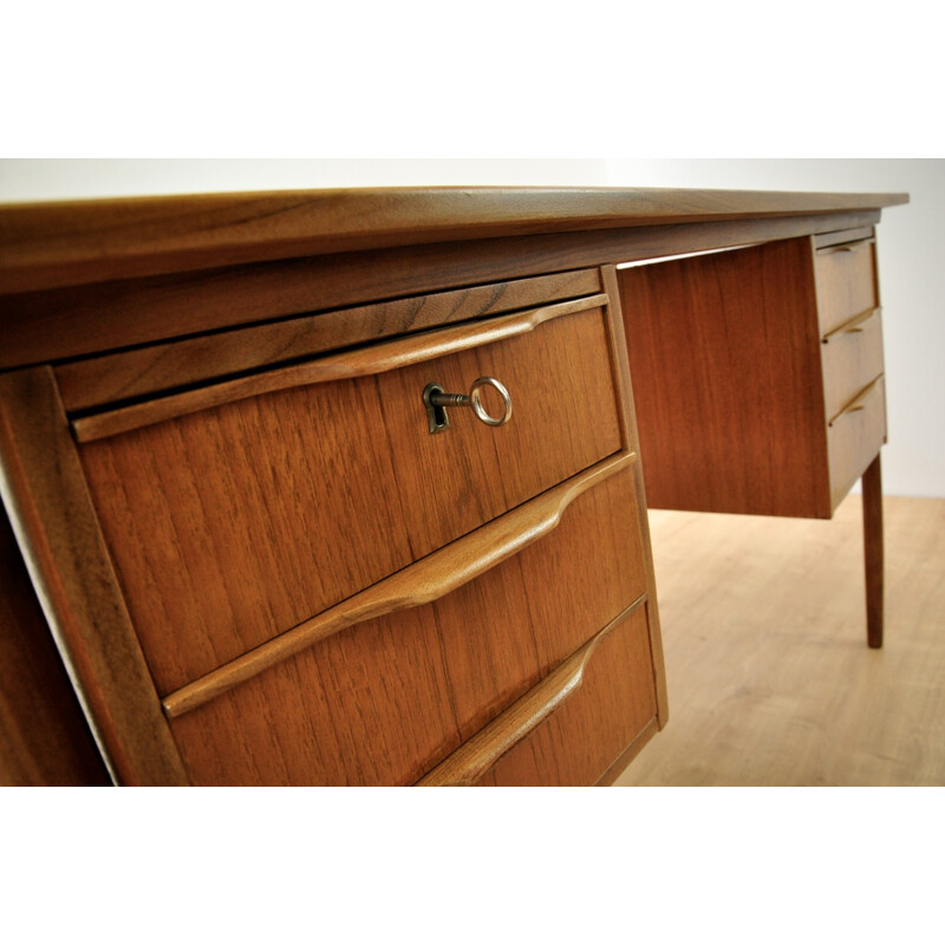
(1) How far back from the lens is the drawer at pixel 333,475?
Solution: 76.3 cm from the camera.
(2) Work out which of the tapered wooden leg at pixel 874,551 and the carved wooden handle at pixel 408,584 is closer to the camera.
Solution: The closer one is the carved wooden handle.
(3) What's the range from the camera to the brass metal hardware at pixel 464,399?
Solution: The camera is 82.6 cm from the brass metal hardware at pixel 464,399.
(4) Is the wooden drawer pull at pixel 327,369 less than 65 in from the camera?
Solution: Yes.
